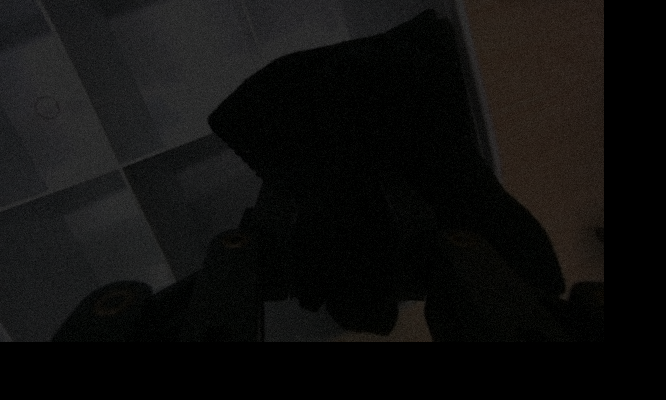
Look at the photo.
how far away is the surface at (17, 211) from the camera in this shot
It's 13.4 cm away.
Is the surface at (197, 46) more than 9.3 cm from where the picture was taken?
yes
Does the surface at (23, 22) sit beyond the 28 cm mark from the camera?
no
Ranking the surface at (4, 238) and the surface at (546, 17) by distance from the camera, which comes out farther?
The surface at (546, 17) is the farther one.
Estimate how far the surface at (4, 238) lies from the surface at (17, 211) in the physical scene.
Somewhere around 1.4 cm.
